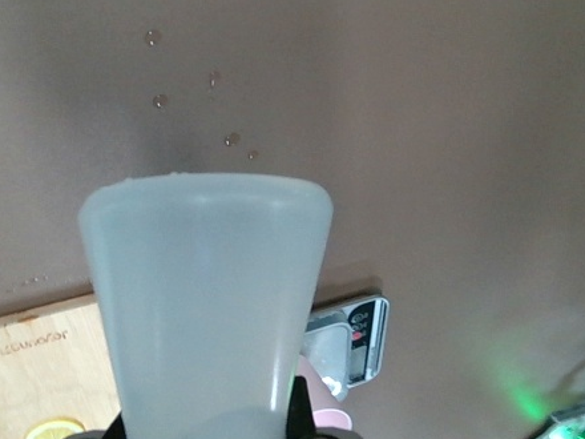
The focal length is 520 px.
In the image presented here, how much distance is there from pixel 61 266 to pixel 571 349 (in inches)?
32.16

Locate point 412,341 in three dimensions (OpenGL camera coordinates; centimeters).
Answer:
(15.5, -15.8, -68.0)

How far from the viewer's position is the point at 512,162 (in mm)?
556

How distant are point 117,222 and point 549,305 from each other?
0.767 meters

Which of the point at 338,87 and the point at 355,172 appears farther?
the point at 355,172

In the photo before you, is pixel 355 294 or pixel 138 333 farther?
pixel 355 294

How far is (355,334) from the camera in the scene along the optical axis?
1.909 ft

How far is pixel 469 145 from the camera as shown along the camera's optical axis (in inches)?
20.31

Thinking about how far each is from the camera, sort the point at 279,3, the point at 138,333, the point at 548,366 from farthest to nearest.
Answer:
the point at 548,366, the point at 279,3, the point at 138,333

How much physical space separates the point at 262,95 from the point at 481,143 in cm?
24.5

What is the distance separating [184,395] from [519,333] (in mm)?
757

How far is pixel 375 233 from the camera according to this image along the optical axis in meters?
0.536

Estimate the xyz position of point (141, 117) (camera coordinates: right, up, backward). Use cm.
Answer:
(-11.1, 7.5, -36.9)

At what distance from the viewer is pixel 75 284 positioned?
42.8 centimetres

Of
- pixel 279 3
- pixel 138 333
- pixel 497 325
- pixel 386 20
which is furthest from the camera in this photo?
pixel 497 325

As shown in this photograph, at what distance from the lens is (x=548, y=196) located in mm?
611

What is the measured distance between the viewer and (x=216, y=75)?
0.372m

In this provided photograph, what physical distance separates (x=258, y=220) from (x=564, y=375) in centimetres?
98.0

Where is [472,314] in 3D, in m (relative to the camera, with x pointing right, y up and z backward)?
(0.237, -0.126, -0.699)

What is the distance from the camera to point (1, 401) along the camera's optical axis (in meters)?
0.451

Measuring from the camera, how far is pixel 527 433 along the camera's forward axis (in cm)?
103.1

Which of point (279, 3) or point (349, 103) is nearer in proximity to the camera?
point (279, 3)

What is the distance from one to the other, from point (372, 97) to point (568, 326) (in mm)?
592
